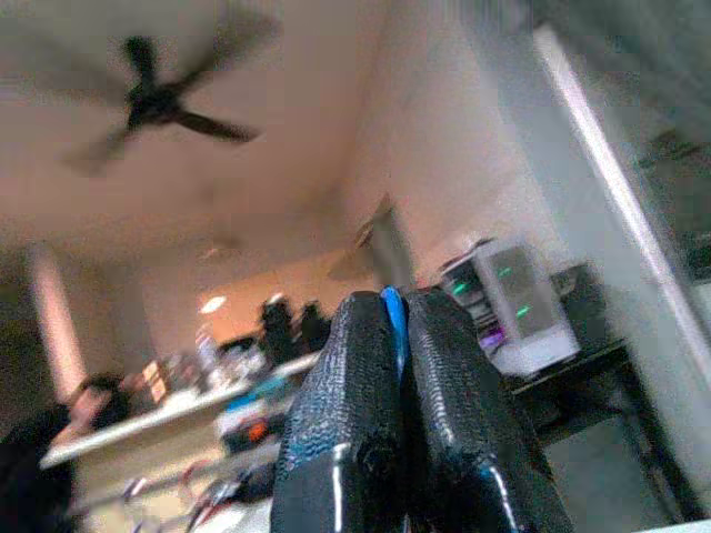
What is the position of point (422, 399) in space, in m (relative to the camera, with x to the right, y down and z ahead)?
(0.010, 0.020, 0.066)

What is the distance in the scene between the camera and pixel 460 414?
61 millimetres

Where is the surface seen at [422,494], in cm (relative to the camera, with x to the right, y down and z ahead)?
(0.9, 3.2, 6.1)

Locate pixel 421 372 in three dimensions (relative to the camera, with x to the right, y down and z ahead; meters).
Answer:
(0.011, 0.017, 0.070)

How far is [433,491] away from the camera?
59mm

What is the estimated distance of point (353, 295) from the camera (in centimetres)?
8.8

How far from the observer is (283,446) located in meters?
0.063

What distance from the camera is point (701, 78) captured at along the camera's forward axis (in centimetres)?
108.3

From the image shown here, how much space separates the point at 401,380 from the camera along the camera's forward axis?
0.074 m

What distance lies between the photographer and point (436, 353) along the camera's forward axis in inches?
2.81

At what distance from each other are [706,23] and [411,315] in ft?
4.523

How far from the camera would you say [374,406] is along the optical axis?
0.204ft

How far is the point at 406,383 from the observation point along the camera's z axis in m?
0.073
